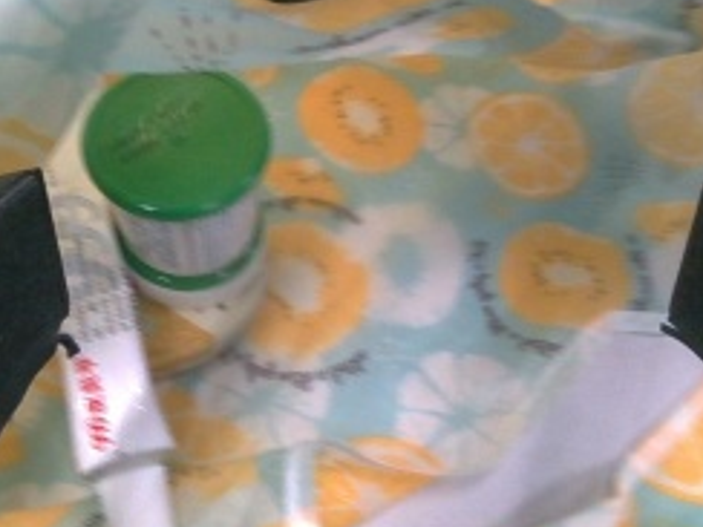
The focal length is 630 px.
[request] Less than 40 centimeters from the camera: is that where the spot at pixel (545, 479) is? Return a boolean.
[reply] true
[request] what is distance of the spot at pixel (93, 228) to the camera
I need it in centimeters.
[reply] It's 15.3 centimeters away.
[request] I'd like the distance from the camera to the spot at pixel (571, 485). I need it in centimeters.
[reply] 19.5 centimeters.
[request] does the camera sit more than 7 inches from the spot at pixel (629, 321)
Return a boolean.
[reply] true
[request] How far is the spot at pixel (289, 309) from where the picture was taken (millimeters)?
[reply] Maybe 199 millimeters.
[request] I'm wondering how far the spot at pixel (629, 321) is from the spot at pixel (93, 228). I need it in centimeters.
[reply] They're about 17.6 centimeters apart.
